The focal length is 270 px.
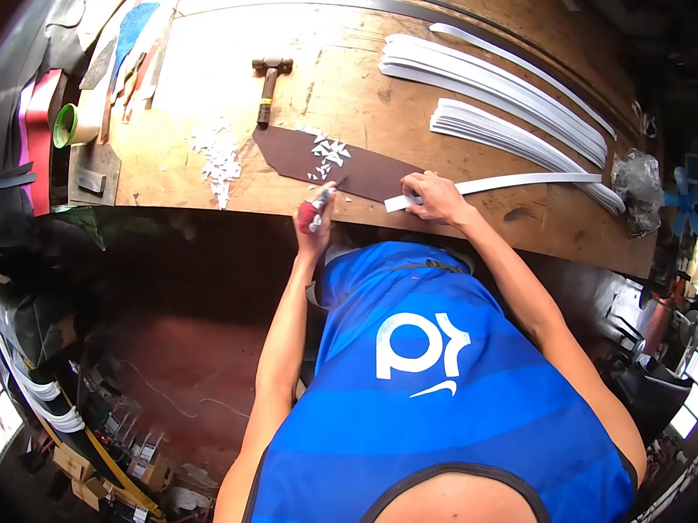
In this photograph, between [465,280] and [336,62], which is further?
[336,62]

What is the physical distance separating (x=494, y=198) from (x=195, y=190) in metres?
0.699

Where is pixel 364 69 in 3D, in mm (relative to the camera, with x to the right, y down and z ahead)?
(33, -411, 467)

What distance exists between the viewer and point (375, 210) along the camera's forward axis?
1.835 feet

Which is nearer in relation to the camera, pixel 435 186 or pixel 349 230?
pixel 435 186

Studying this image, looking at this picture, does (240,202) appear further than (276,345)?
Yes

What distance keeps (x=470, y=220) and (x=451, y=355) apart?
0.244 m

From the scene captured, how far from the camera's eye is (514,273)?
34.4 centimetres

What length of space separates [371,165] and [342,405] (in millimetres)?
454

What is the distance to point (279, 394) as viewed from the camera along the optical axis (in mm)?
338

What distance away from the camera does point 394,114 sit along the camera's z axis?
502 mm

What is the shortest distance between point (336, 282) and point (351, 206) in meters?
0.171

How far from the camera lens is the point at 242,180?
52.8cm

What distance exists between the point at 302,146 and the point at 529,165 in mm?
552

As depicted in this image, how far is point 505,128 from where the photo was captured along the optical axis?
50.1 centimetres

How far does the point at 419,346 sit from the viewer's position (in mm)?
264

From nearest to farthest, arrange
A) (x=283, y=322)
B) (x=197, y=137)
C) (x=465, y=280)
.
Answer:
(x=465, y=280)
(x=283, y=322)
(x=197, y=137)

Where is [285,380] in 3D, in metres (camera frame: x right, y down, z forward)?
(-0.095, 0.177, 0.367)

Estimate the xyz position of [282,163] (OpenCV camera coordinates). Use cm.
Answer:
(-13.8, -20.5, 52.4)

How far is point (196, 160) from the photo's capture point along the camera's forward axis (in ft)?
1.660

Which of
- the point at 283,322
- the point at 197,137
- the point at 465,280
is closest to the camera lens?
the point at 465,280

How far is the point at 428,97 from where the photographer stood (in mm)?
485

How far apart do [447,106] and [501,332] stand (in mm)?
479
